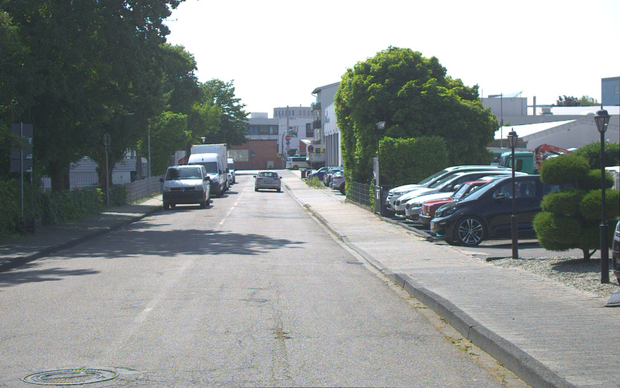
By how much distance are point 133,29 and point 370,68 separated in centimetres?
1382

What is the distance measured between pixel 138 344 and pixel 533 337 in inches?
143

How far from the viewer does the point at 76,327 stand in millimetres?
11347

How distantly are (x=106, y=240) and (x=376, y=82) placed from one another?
16.9 metres

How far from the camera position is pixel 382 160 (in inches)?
1690

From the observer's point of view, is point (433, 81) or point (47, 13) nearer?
point (47, 13)

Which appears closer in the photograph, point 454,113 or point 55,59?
point 55,59

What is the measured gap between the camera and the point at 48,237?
28.0 metres

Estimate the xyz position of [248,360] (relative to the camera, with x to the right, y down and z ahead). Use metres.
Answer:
(-0.50, 1.42, 9.32)

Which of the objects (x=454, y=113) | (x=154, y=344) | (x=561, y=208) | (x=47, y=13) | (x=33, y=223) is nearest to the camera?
(x=154, y=344)

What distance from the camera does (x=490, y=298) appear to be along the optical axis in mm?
13554

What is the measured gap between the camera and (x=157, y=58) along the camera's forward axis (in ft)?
110

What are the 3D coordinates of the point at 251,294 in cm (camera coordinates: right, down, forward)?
(-74, 137, 1458)

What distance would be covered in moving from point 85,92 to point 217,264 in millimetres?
13158

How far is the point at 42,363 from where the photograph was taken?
9.05 m

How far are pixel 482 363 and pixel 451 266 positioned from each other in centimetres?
992

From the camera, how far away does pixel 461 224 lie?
2491 cm

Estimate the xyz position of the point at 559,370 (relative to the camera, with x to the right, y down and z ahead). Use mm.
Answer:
(1915, 1356, 8409)

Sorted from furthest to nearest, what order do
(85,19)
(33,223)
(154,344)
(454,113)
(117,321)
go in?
(454,113), (85,19), (33,223), (117,321), (154,344)

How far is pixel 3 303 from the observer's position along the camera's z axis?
45.2 feet

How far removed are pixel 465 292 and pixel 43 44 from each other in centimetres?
1962

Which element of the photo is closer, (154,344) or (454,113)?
(154,344)

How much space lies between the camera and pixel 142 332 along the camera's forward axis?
11.0 metres
